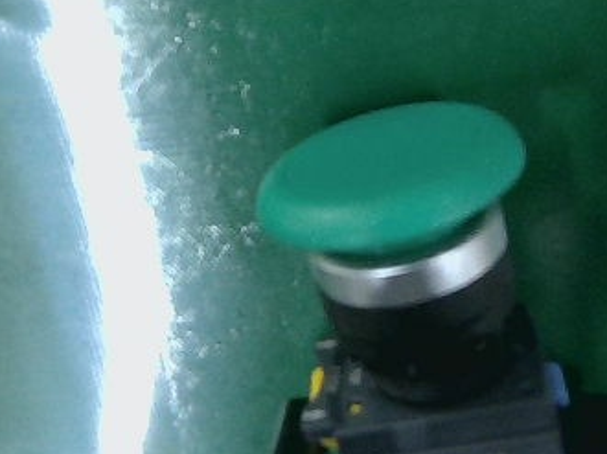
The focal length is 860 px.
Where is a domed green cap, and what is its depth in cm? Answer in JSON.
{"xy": [389, 182], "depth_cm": 11.4}
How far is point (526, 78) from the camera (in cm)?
13.3
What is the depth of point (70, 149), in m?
0.142
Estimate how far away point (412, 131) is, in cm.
12.6
